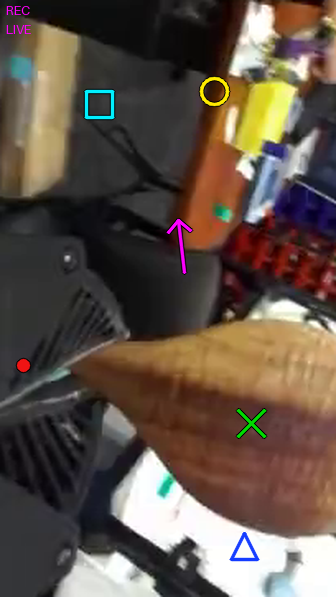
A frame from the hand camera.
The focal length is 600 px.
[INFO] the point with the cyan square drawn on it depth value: 7 feet
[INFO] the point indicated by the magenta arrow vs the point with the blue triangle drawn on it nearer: the point indicated by the magenta arrow
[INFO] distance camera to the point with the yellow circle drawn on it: 4 feet
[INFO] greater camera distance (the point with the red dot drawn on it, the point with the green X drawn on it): the point with the green X drawn on it
